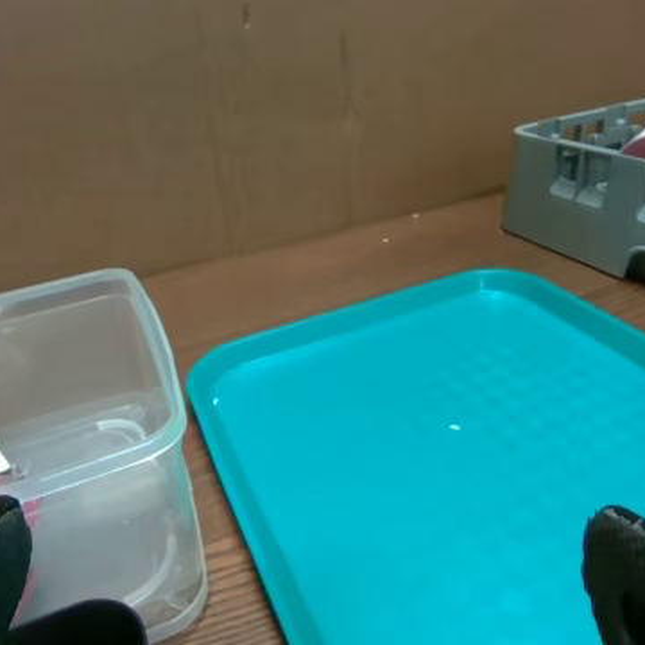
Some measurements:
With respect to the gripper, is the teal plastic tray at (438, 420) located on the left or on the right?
From what I can see, right.
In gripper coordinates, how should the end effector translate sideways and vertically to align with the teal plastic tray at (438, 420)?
You'd move 8.0 centimetres to the right and 14.2 centimetres down.
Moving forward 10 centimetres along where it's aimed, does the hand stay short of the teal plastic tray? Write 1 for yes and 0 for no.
1
